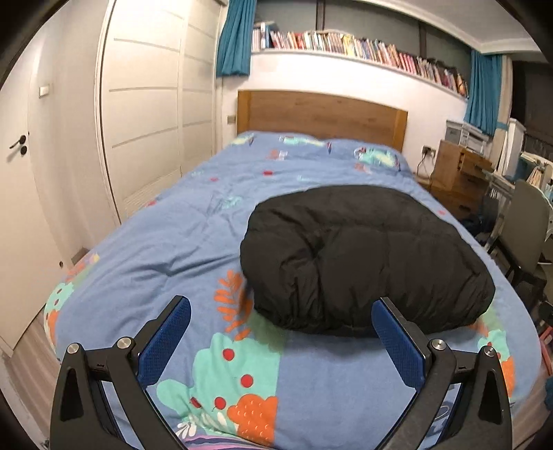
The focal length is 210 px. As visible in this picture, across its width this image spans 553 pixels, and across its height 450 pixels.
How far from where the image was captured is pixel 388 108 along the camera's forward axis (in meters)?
1.475

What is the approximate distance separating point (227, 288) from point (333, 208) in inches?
9.91

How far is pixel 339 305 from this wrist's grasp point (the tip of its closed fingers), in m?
0.187

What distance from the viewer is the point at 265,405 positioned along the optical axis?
0.233 m

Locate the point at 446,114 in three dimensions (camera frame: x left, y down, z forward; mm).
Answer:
(-1614, -1181, 1355)

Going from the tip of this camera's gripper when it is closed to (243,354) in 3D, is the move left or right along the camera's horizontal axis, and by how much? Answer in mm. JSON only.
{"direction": "left", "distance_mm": 59}

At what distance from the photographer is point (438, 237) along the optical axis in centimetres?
33.5

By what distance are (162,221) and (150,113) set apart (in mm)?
902

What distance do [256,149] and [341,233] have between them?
115.6 centimetres

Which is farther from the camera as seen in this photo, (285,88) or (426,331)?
(285,88)

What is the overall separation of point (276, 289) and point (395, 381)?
26.0cm

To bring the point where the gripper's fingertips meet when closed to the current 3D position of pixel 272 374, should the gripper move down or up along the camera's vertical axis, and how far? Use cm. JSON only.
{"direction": "down", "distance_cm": 17.7}

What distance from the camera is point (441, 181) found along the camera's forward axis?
5.135 ft

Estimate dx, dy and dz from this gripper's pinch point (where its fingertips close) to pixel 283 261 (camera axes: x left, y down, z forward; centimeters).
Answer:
(-0.4, 0.5, 18.4)

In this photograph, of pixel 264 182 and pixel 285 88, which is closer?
pixel 264 182

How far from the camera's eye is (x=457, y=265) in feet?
0.985

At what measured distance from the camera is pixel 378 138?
5.360 feet

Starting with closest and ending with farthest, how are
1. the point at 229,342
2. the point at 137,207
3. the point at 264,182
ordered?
the point at 229,342 < the point at 264,182 < the point at 137,207

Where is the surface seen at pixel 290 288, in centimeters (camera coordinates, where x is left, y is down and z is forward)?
(-1.4, 7.5, 29.2)

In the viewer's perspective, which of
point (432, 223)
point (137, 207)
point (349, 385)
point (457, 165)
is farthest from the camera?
point (457, 165)

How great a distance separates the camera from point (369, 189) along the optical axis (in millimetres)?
433

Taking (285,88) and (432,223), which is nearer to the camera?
(432,223)

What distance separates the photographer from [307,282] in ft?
0.996

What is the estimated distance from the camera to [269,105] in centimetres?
165.3

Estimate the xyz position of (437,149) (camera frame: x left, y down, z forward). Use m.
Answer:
(-1.558, -0.850, 1.581)

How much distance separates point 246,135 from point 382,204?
1421mm

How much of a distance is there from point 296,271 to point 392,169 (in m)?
1.336
